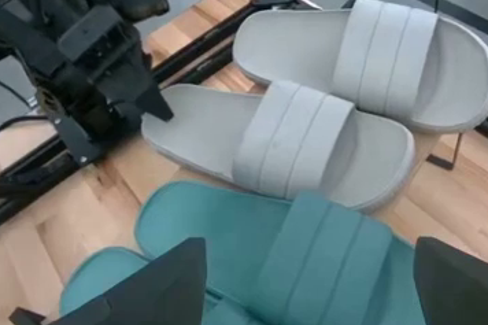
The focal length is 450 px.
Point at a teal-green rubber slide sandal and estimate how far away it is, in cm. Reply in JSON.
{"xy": [310, 262], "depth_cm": 29.5}
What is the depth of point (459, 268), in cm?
8.7
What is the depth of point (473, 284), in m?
0.082
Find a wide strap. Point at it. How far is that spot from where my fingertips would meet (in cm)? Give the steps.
Where the fingertips would meet: pixel (317, 251), depth ≈ 10.9 cm
Wide strap: pixel (300, 117), depth ≈ 35.4 cm
Ahead = object depth − fingertip depth = 35.4 − 10.9 = 24.5 cm
Right of the fingertips ≈ 1.0 cm
Down from the fingertips ≈ -6.5 cm
Total distance = √(ahead² + right² + down²) = √(24.5² + 1.0² + (-6.5)²) = 25.4 cm
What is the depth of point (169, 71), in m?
0.725
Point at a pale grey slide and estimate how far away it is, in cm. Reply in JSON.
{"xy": [380, 54], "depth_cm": 35.8}
